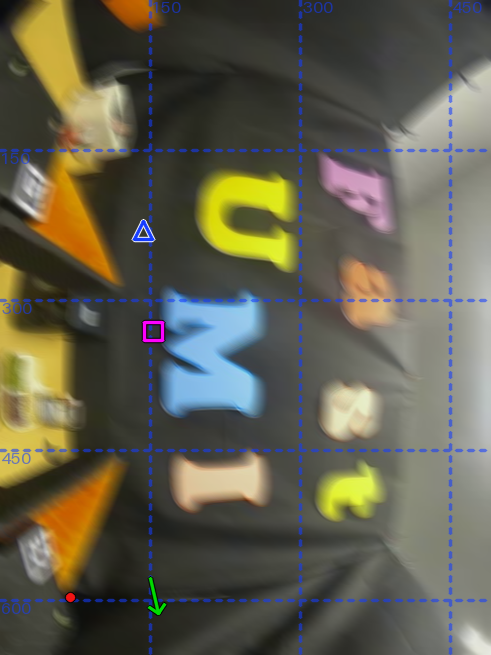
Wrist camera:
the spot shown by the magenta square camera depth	81 cm
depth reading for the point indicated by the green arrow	58 cm
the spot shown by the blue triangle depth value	83 cm
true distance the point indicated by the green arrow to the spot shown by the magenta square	85 cm
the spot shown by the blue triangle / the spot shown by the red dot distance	120 cm
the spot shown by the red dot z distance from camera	55 cm
